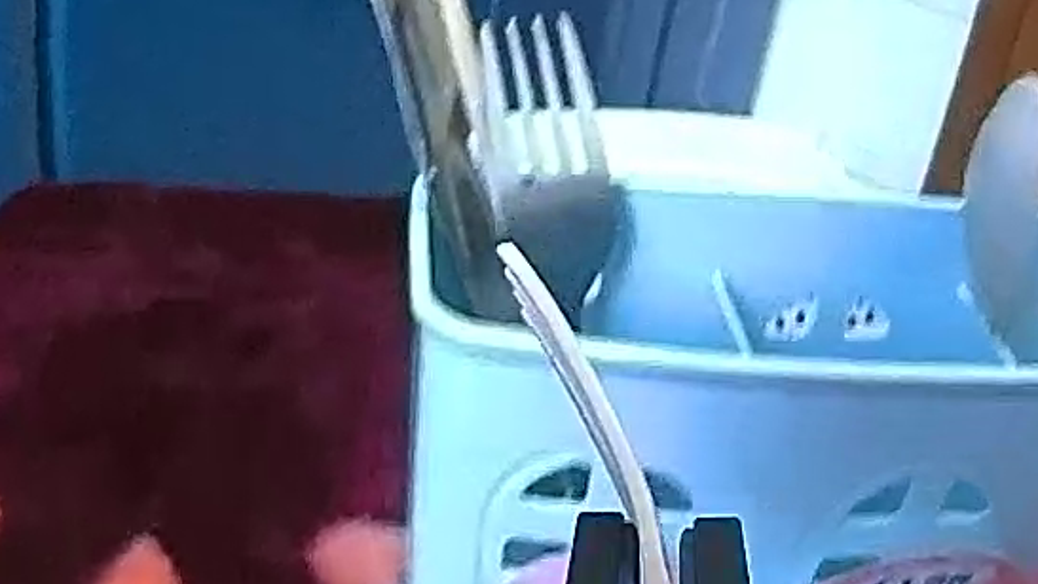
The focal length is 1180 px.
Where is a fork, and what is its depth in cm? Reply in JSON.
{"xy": [551, 182], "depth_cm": 22.8}
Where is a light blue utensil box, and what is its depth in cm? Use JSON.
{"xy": [961, 516], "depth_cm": 22.2}
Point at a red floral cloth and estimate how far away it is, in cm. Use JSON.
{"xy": [107, 575], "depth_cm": 29.0}
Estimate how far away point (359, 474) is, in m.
0.35
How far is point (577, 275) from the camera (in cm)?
24.0
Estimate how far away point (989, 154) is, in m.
0.24
